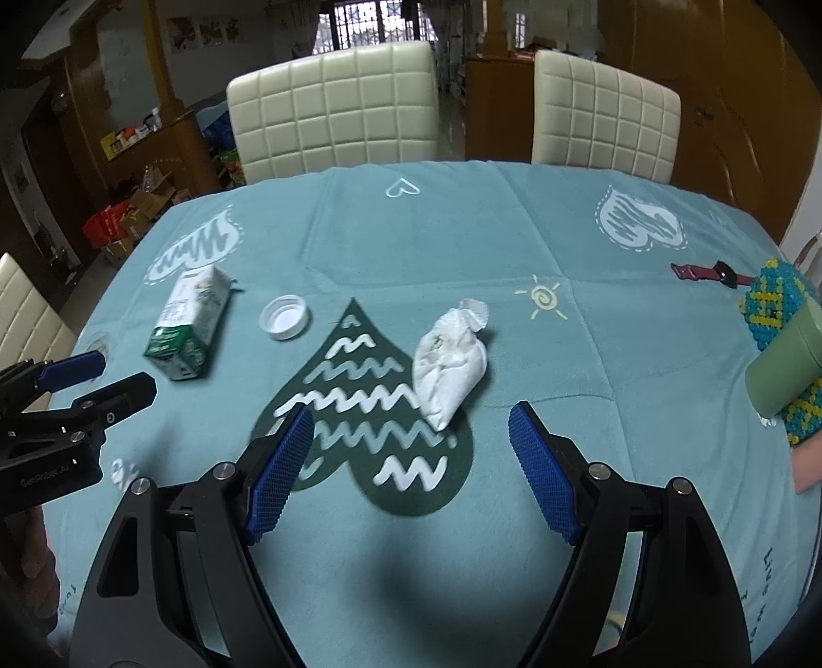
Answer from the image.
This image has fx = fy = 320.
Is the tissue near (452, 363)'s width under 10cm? yes
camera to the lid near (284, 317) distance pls about 24.5cm
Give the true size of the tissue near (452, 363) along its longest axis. about 7.8cm
